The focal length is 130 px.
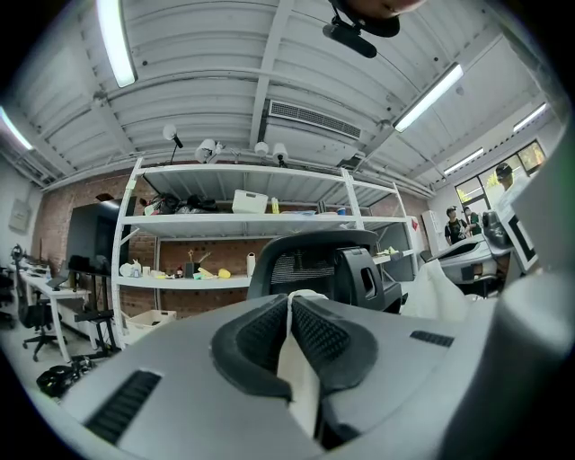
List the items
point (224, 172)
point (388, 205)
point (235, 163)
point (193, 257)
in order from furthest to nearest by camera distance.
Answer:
point (388, 205)
point (193, 257)
point (235, 163)
point (224, 172)

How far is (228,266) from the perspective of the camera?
4.377 feet

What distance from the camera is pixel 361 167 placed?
6.676ft

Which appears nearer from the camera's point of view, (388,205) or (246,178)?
(246,178)

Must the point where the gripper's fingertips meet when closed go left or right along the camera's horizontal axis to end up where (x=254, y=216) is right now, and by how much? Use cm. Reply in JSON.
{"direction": "left", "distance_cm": 22.2}

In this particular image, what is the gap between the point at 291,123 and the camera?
4.360 ft

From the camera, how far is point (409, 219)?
4.972 feet

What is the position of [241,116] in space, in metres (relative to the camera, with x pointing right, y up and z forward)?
(-0.570, 1.426, 1.363)

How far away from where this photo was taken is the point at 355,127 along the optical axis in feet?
4.61

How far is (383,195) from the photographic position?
5.440ft

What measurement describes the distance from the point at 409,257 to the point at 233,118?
2.93 meters

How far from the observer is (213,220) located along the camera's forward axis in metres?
0.81

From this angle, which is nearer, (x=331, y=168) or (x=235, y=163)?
(x=235, y=163)

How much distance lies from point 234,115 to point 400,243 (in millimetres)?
2773

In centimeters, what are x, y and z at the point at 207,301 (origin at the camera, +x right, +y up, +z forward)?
(-81.2, -73.6, 117.3)

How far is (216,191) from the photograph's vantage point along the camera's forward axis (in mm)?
1259

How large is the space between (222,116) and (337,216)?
180.6 cm

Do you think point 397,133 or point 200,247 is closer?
point 200,247

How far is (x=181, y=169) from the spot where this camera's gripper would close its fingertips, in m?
1.19

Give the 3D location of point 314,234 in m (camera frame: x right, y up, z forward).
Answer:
(0.043, -0.009, 0.211)

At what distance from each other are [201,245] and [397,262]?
2517 mm

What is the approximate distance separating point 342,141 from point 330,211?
3.331 ft

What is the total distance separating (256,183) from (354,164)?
174.8 cm

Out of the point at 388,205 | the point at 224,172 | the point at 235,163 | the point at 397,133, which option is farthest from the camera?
the point at 388,205

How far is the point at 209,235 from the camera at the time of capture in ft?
4.17

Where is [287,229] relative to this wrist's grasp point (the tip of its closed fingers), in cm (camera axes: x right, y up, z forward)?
(-0.4, 5.3, 117.1)

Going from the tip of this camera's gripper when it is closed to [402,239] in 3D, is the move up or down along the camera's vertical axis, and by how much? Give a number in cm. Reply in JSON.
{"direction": "down", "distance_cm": 8.4}
